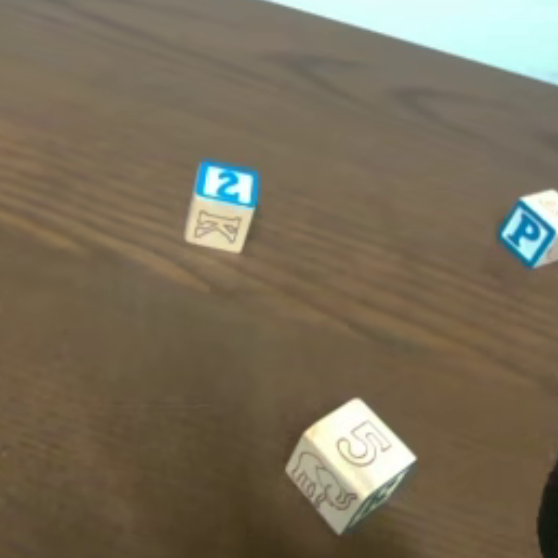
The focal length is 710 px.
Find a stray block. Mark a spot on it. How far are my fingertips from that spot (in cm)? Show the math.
Where the fingertips would meet: at (208, 481), depth ≈ 9.5 cm
Stray block: at (226, 184), depth ≈ 33.5 cm
Ahead = object depth - fingertip depth = 33.5 - 9.5 = 24.0 cm
Right of the fingertips ≈ 0.6 cm
Down from the fingertips ≈ -5.6 cm
Straight-line distance = √(ahead² + right² + down²) = √(24.0² + 0.6² + (-5.6)²) = 24.7 cm
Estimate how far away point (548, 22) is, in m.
0.579
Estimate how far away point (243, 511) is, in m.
0.249
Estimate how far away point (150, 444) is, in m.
0.261
